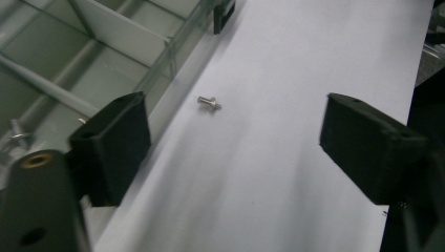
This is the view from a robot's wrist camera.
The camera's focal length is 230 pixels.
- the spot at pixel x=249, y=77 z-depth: 0.167 m
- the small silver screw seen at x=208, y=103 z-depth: 0.150 m
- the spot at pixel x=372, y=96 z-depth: 0.177 m
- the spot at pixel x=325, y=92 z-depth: 0.172 m
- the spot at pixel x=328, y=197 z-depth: 0.148 m
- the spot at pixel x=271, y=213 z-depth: 0.140 m
